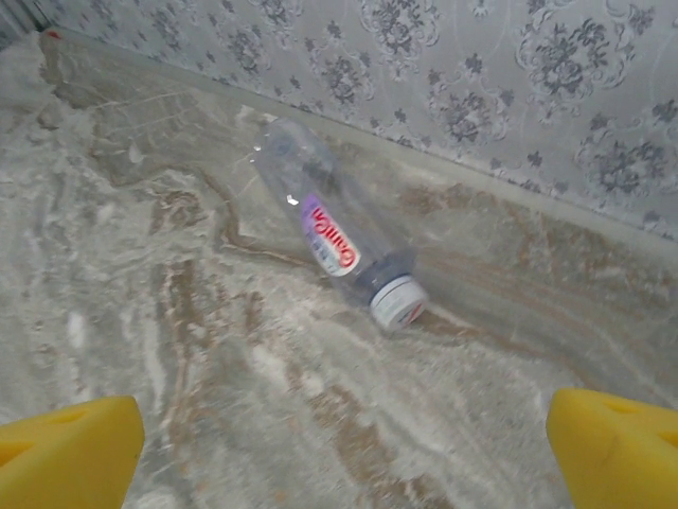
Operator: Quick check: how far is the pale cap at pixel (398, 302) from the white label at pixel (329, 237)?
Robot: 5.8 cm
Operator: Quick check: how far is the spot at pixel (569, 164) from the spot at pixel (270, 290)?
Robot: 23.6 cm
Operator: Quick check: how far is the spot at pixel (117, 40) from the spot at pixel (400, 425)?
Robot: 57.4 cm
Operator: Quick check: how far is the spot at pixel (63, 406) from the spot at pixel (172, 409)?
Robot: 8.0 cm
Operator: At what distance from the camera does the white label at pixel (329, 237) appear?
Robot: 25.6 cm
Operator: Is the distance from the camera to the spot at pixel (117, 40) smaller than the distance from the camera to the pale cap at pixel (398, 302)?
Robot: no
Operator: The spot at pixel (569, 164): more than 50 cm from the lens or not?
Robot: no
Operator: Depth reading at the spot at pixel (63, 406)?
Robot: 27.7 cm
